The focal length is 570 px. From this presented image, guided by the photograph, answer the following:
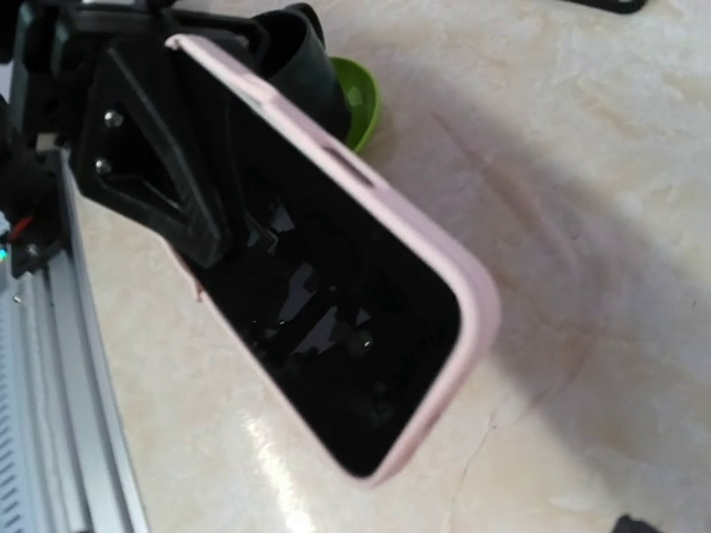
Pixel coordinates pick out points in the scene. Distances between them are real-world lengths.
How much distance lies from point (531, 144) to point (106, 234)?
0.35 m

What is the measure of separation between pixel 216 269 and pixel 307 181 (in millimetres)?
56

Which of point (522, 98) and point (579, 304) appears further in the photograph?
point (522, 98)

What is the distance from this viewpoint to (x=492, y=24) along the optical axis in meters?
0.42

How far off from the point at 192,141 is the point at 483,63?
291 millimetres

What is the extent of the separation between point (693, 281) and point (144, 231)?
392mm

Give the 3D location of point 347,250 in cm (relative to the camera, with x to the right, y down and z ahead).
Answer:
(-0.1, -0.4, 13.5)

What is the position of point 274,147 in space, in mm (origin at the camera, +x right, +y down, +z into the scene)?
(-20, -32, 148)

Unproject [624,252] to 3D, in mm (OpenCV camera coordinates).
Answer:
(147, -8, 285)

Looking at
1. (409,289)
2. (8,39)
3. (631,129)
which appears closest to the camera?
(409,289)

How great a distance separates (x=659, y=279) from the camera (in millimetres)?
270

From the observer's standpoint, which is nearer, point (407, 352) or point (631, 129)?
point (407, 352)

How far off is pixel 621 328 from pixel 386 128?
0.22 m

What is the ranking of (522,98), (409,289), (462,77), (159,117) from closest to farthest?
1. (409,289)
2. (159,117)
3. (522,98)
4. (462,77)

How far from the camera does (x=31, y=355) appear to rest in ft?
1.39

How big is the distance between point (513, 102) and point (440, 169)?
7.1 centimetres

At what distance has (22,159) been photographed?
498mm

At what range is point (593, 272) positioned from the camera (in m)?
0.29

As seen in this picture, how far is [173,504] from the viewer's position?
0.31m

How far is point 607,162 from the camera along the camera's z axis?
0.32 meters

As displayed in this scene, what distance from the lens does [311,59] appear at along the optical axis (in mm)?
346

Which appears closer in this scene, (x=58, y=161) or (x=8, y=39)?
(x=8, y=39)

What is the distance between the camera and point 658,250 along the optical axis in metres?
0.28
